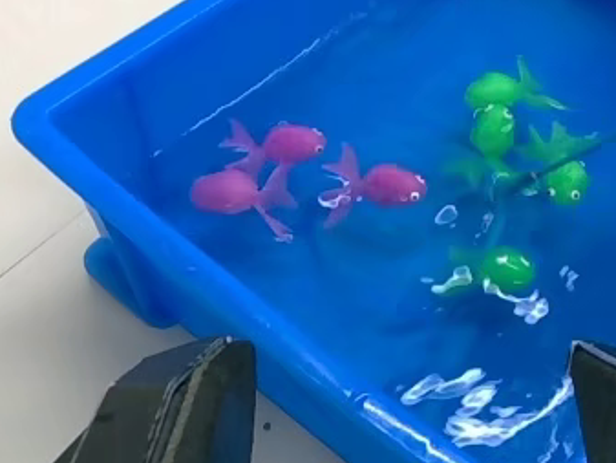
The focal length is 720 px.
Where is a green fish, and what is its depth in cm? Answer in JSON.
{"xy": [492, 134], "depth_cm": 27.9}
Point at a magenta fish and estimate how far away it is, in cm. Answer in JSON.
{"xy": [227, 191], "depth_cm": 25.8}
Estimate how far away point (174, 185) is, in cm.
26.3
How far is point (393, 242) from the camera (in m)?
0.267
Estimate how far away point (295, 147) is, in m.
0.271
